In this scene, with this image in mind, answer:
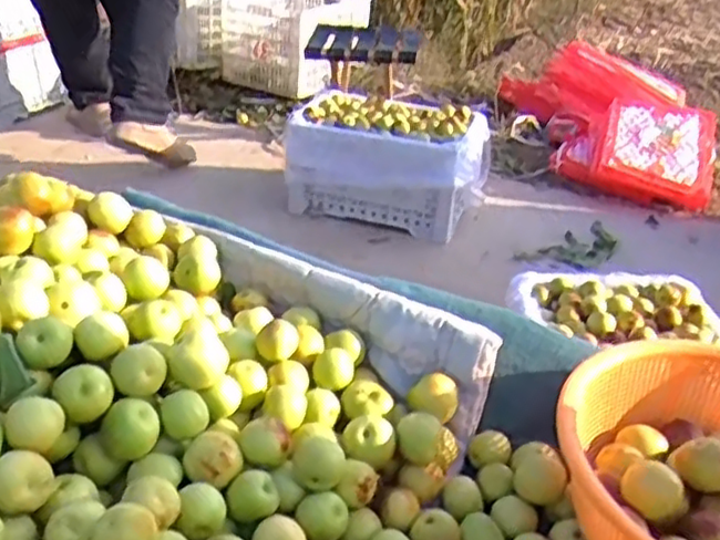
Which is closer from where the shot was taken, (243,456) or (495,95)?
(243,456)

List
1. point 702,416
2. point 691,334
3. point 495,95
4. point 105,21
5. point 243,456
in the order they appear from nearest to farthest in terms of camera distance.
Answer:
point 243,456 → point 702,416 → point 691,334 → point 105,21 → point 495,95

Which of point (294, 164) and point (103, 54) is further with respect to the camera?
point (103, 54)

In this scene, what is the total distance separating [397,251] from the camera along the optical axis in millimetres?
1903

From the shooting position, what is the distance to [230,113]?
104.76 inches

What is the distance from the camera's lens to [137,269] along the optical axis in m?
0.638

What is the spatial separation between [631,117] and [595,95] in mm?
333

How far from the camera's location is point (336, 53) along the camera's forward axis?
222.8 cm

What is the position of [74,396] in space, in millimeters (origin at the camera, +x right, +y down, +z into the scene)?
(-188, 83, 497)

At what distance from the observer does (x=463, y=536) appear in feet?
1.823

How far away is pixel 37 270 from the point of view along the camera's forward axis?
1.882 feet

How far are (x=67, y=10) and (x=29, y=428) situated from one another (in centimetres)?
197.6

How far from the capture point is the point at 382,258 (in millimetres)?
1927

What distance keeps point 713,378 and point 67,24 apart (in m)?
2.082

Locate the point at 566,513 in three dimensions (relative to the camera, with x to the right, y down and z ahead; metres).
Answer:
(0.162, 0.191, 0.591)

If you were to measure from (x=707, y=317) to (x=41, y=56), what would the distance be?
2.286 meters

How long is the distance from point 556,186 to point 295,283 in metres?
1.694

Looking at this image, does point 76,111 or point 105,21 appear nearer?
point 105,21

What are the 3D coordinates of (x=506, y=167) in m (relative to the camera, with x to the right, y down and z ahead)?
(0.466, -0.325, 2.401)

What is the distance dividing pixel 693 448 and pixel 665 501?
0.055 metres

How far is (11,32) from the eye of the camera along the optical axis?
95.79 inches

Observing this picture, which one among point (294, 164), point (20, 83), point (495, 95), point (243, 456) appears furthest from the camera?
point (495, 95)

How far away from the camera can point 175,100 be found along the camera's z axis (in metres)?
2.694
